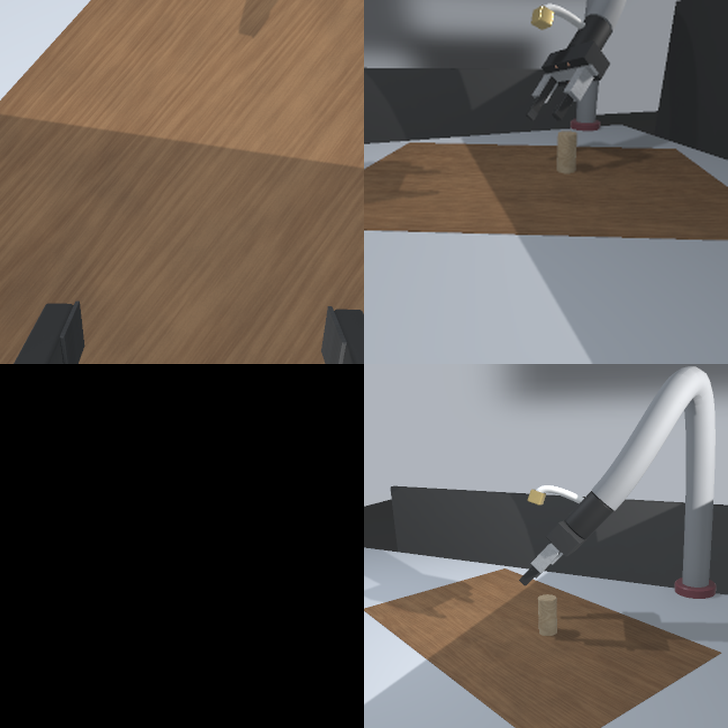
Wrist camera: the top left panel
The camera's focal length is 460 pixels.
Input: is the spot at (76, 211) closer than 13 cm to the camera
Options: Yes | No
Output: No
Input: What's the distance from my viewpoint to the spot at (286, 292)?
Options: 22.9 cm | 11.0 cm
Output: 22.9 cm
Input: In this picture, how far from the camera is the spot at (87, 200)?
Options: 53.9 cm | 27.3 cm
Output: 27.3 cm
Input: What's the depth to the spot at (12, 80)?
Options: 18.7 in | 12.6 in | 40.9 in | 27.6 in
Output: 12.6 in
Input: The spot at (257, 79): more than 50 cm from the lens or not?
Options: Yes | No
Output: No
